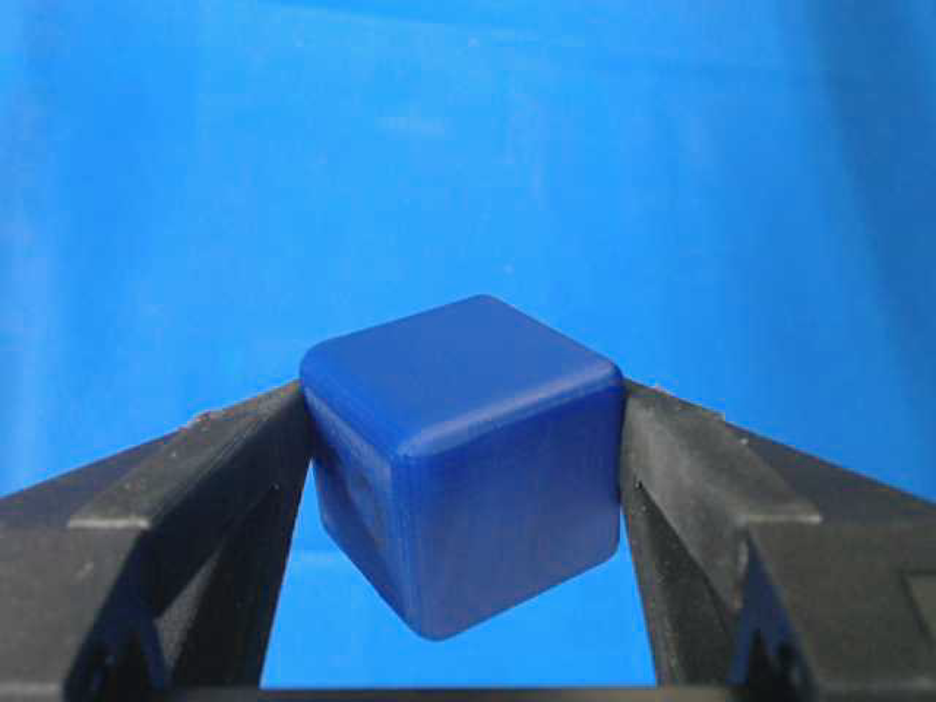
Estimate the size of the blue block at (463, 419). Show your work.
Actual size ≈ 4.8 cm
Endpoints: (431, 311), (517, 601)
Size in pixels = sqrt((517 - 431)^2 + (601 - 311)^2) = 302 px
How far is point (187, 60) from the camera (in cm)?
46.6
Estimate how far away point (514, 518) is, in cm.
13.6
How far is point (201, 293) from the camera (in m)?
0.429
